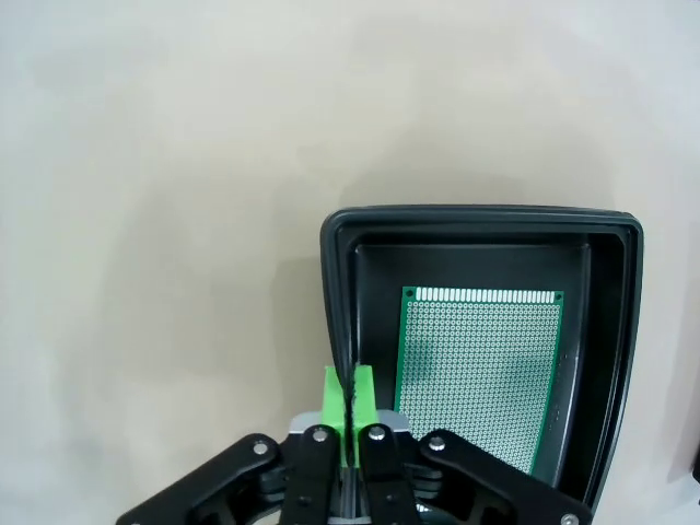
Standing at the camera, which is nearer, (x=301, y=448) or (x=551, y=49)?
(x=301, y=448)

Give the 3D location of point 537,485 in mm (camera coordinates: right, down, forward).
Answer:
(46, 53, 79)

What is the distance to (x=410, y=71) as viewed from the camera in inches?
6.32

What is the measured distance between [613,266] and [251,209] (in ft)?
0.54

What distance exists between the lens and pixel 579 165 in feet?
0.55

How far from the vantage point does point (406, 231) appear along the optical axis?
13.7cm

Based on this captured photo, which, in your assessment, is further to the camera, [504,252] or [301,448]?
[504,252]

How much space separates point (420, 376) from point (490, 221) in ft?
0.26

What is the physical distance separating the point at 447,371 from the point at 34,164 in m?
0.23

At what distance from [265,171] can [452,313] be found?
101 millimetres

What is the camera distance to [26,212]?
0.16 meters

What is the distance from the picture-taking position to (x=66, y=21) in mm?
148

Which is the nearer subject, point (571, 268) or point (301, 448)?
point (301, 448)

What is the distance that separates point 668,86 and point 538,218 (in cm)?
16.0

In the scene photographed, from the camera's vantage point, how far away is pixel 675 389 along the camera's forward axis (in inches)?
7.25

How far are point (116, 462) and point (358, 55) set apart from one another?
24.1 centimetres

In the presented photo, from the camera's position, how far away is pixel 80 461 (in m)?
0.17

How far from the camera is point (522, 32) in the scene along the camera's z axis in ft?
0.53

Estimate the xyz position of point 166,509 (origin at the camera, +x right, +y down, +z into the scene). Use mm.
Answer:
(-42, 55, 71)

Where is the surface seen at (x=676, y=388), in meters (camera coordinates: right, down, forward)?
(0.212, 0.079, 0.184)

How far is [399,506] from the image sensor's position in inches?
3.04
